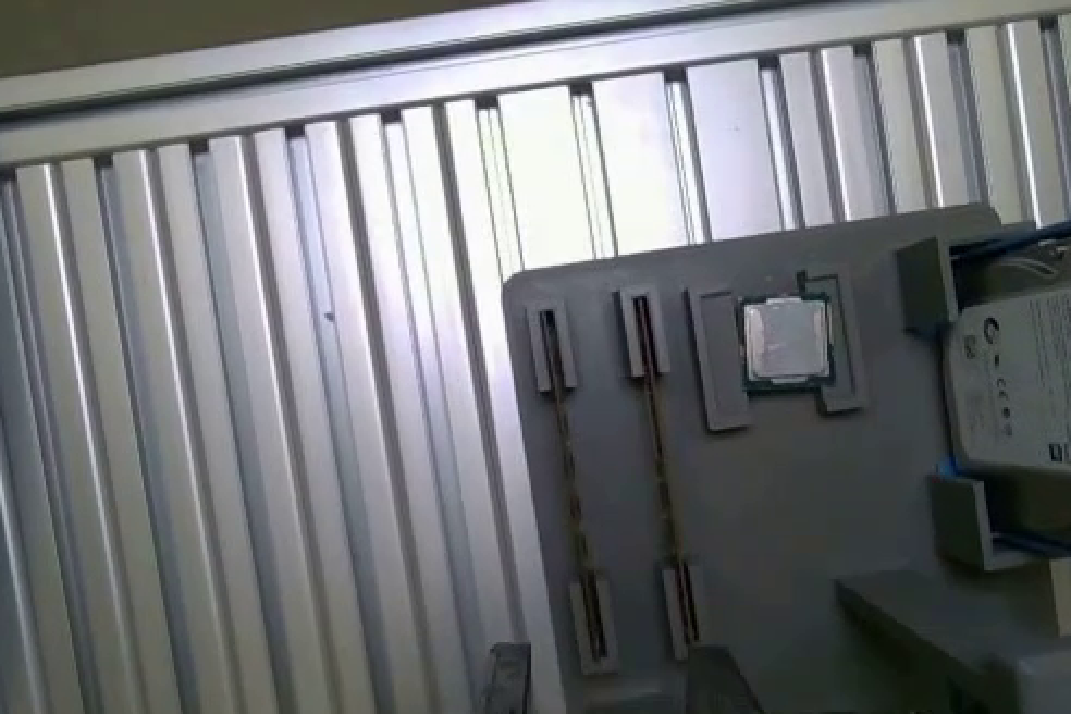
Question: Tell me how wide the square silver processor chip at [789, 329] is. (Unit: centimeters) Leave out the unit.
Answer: 3.3

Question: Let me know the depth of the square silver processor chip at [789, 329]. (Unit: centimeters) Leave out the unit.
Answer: 33.6

